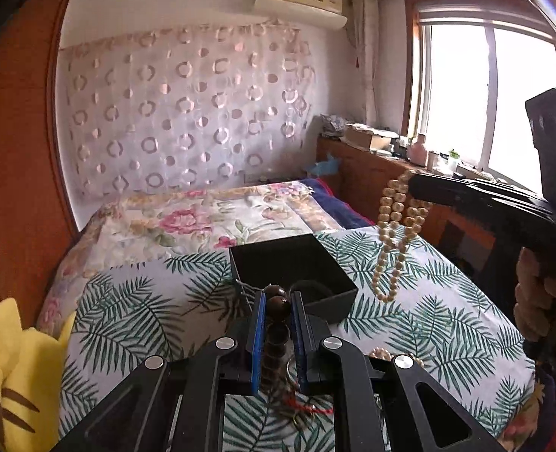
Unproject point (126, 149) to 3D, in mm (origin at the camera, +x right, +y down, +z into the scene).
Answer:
(-1280, -672, 1590)

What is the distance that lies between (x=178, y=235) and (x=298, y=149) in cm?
159.5

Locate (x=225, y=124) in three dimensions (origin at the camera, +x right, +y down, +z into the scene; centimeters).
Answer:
(-45.1, -89.1, 185.0)

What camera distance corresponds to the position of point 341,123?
200.6cm

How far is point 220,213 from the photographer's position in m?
1.146

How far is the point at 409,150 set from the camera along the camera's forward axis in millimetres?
1541

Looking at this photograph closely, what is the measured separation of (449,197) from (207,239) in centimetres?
89.3

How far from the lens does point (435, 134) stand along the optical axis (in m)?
1.542

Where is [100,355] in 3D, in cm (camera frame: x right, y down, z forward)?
(-22.3, 15.5, 19.0)

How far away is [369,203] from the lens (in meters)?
1.728

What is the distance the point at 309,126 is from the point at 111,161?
1.875 meters

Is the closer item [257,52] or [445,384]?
[445,384]

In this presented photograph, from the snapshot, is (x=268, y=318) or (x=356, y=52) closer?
(x=268, y=318)

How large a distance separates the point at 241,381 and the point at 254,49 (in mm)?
2218

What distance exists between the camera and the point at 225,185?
6.941 ft

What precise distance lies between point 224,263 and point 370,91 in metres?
2.166

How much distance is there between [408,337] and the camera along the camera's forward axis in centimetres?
24.4

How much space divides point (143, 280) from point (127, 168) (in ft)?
6.014

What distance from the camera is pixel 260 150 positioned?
2070 mm

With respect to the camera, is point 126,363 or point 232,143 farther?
point 232,143

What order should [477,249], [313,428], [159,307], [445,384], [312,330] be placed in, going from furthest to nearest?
[477,249]
[159,307]
[445,384]
[313,428]
[312,330]

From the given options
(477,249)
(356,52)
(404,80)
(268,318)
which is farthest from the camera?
(356,52)

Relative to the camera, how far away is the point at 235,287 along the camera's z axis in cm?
31.3
